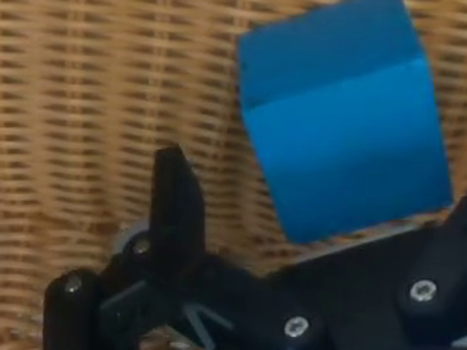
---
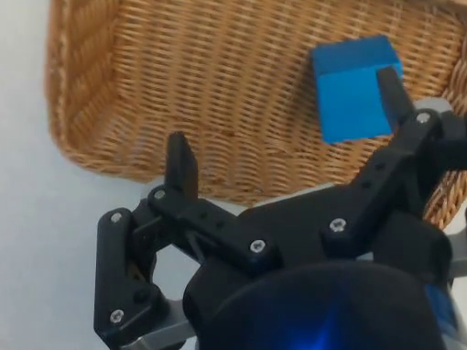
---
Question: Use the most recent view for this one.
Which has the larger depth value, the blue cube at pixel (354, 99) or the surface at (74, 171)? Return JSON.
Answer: {"value": "surface at (74, 171)"}

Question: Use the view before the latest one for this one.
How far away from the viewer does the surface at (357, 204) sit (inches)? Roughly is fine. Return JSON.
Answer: {"value_in": 10}

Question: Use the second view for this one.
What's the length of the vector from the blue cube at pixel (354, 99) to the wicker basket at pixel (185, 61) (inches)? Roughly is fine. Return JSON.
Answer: {"value_in": 5}

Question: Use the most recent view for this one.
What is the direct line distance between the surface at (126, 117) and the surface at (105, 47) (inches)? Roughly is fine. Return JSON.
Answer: {"value_in": 2}

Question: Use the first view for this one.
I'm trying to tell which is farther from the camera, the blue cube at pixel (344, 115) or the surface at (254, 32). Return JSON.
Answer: {"value": "surface at (254, 32)"}

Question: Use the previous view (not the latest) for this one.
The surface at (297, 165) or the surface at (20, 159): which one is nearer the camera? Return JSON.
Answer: {"value": "surface at (297, 165)"}

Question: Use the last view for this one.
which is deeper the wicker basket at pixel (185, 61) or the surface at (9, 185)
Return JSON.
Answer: {"value": "surface at (9, 185)"}

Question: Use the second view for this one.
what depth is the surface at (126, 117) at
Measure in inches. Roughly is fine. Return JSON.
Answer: {"value_in": 17}

